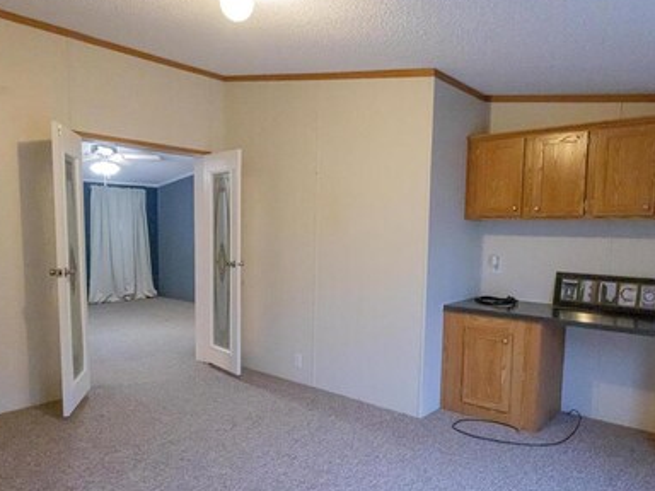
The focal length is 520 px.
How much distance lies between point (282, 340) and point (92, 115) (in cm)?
234

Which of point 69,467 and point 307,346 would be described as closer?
point 69,467

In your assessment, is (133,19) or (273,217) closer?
(133,19)

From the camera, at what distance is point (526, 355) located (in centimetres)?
348

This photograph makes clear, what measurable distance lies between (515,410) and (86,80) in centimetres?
389

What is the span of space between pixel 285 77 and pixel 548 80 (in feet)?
6.64

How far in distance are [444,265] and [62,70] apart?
308 centimetres

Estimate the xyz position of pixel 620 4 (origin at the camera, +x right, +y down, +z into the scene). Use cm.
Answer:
(135, -111, 247)

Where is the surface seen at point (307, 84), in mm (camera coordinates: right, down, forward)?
(-158, -1292, 4285)

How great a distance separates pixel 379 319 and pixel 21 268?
8.47 feet

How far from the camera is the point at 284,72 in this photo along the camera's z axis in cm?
430

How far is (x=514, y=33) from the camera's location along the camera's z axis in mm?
2915

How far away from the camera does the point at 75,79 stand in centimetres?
384

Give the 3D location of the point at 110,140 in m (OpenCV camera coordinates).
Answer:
(-1.68, -0.80, 4.07)

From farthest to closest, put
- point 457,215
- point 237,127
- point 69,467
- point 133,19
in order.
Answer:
1. point 237,127
2. point 457,215
3. point 133,19
4. point 69,467

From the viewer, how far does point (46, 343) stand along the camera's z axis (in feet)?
12.3

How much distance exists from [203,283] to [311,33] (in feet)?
8.71

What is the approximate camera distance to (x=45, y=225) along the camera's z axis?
373 cm

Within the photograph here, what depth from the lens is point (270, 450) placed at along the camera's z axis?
10.1 ft

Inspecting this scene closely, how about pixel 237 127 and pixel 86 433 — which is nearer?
pixel 86 433

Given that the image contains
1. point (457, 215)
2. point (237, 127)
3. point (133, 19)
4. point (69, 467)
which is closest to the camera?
point (69, 467)

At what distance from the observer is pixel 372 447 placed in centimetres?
315

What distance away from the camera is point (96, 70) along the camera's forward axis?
3.94 meters
